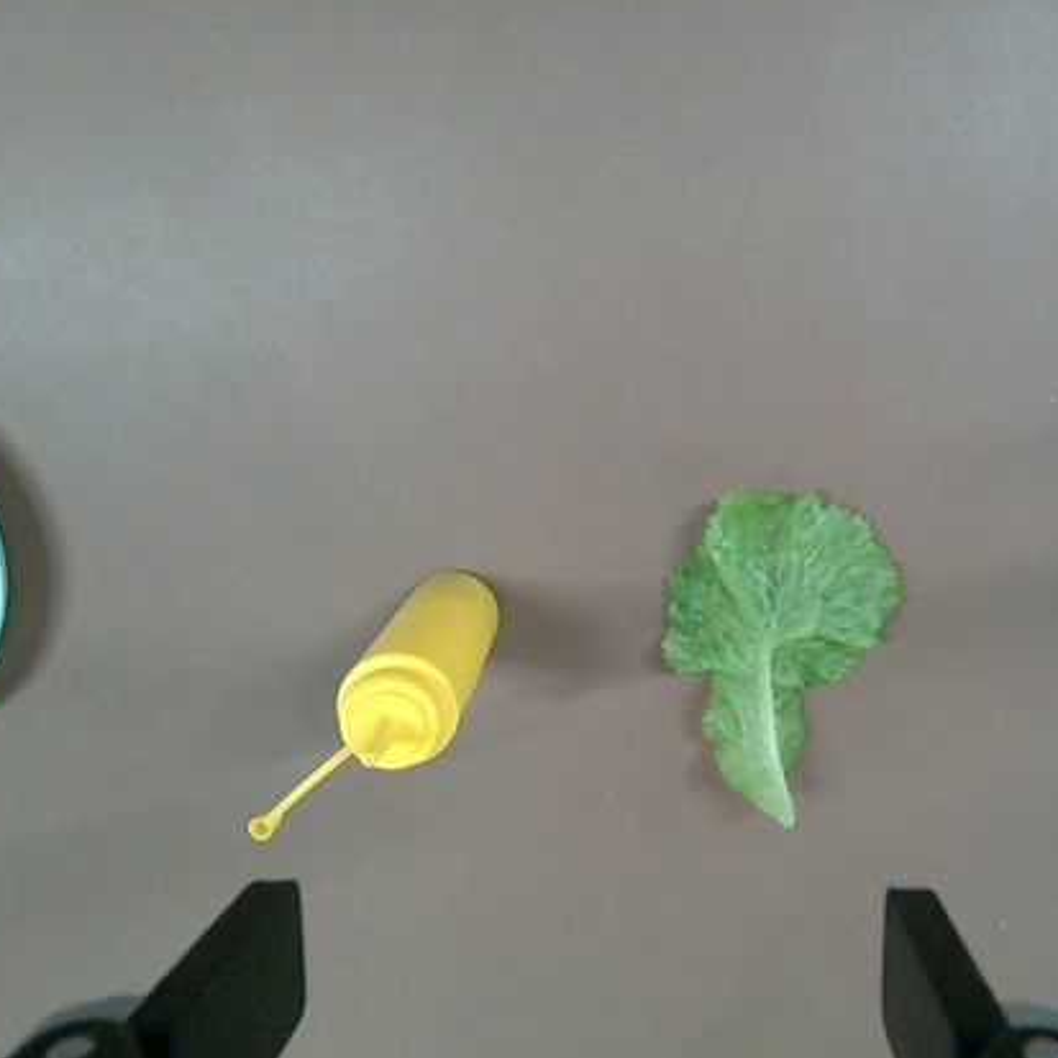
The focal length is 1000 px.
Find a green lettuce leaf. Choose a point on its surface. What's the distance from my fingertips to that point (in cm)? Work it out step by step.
Where the fingertips would meet: pixel (601, 910), depth ≈ 16.4 cm
Green lettuce leaf: pixel (774, 610), depth ≈ 50.7 cm
Forward = object depth - fingertip depth = 50.7 - 16.4 = 34.3 cm
Right of the fingertips ≈ 6.6 cm
Down from the fingertips ≈ -2.8 cm
Distance = √(forward² + right² + down²) = √(34.3² + 6.6² + (-2.8)²) = 35.0 cm
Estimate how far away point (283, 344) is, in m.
0.492
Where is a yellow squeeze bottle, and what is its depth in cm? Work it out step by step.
Location: (423, 669)
Edges: (339, 690), (440, 755)
Apparent size = √((440 - 339)² + (755 - 690)²) = 120 px
Actual size ≈ 4.6 cm
Distance from the camera = focal length × actual size / apparent size = 1000 × 4.6 / 120 = 38.3 cm
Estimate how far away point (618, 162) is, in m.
0.475
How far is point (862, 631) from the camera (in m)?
0.511
